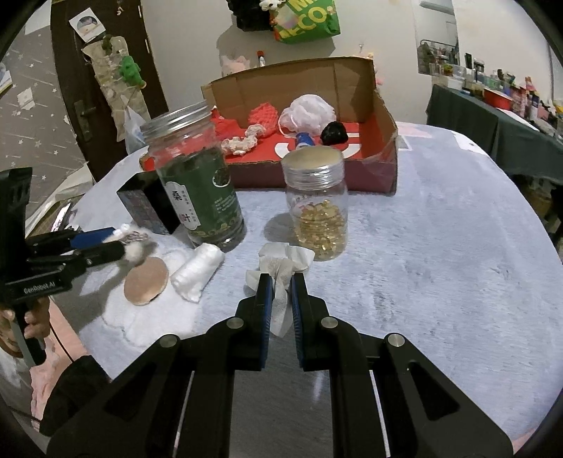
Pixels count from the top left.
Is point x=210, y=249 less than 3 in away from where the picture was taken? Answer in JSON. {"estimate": false}
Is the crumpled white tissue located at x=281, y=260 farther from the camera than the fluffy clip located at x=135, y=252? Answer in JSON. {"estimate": false}
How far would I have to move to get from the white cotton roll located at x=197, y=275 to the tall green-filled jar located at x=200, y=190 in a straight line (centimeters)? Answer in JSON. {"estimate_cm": 6.3}
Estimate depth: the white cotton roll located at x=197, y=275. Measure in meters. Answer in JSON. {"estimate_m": 0.151}
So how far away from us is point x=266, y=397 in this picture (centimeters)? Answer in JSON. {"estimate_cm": 9.5}
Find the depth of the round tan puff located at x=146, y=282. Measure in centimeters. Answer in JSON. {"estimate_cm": 16.3}
